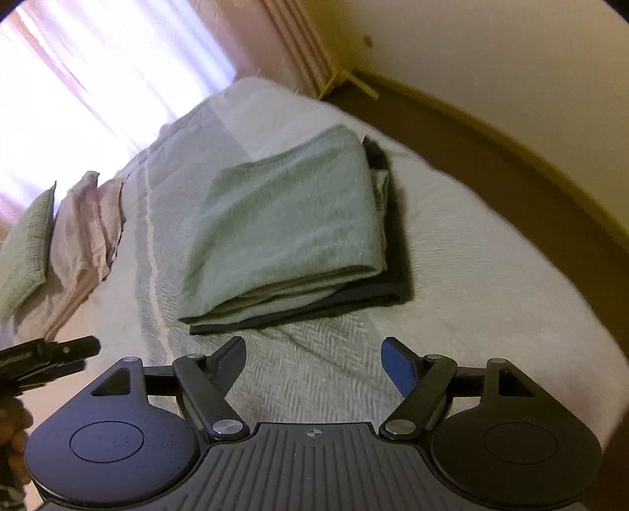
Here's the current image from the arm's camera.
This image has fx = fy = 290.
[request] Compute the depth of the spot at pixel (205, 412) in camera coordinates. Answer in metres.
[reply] 0.062 metres
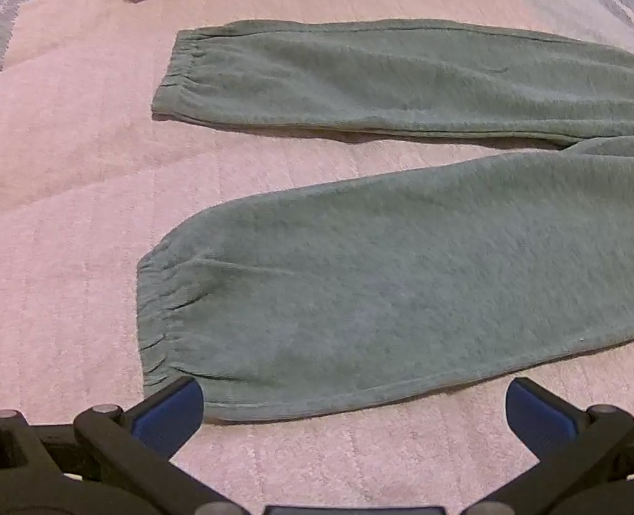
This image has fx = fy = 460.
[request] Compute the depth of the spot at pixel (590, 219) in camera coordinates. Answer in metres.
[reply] 0.417 metres
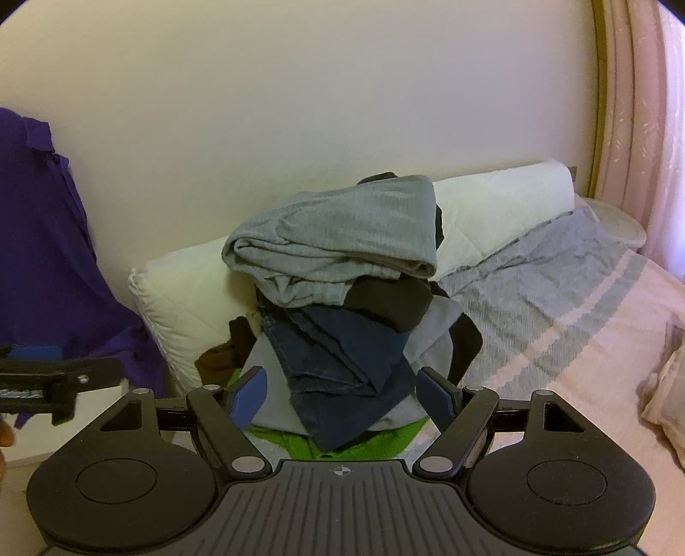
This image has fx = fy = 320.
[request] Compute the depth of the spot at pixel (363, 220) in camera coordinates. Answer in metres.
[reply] 0.525 metres
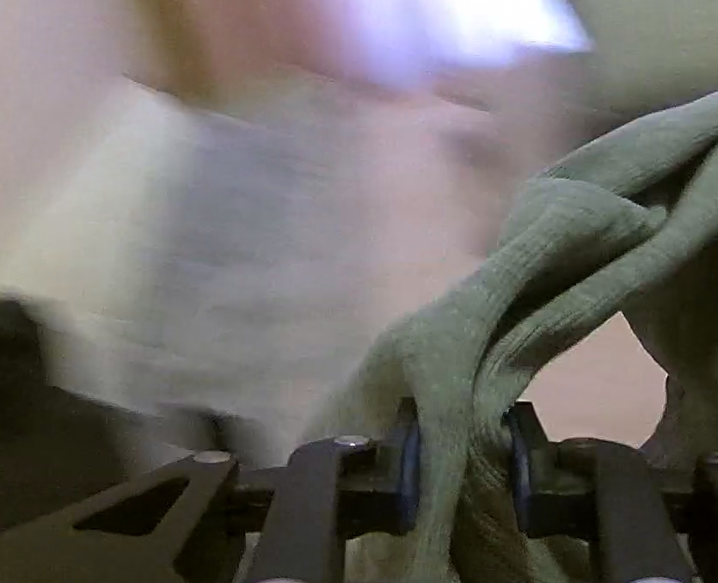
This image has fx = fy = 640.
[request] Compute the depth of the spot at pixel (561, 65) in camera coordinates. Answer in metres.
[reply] 0.852 metres
